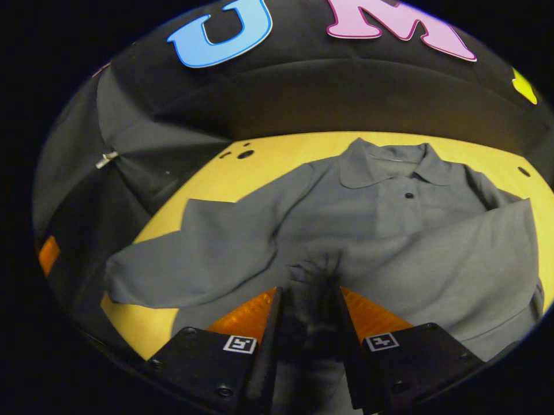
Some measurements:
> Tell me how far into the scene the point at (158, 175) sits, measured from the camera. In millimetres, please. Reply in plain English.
About 680 mm.
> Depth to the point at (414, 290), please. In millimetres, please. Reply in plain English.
Somewhere near 126 mm.
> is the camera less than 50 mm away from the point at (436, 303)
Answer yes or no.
no
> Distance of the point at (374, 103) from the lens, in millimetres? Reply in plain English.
It's about 369 mm away.
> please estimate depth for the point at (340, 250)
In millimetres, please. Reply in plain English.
Close to 198 mm.
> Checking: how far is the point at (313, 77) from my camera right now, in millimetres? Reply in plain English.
I'd estimate 352 mm.
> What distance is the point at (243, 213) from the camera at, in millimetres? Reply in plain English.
Its depth is about 298 mm.
